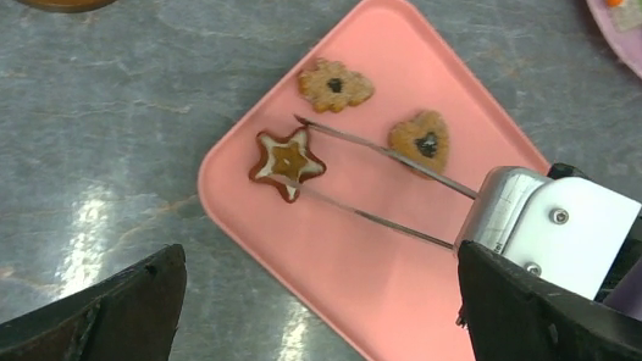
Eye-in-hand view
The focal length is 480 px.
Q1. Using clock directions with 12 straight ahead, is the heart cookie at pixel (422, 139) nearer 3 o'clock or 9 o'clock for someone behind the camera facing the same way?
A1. 3 o'clock

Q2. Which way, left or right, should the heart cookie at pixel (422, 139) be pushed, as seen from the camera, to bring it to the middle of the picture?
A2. Left

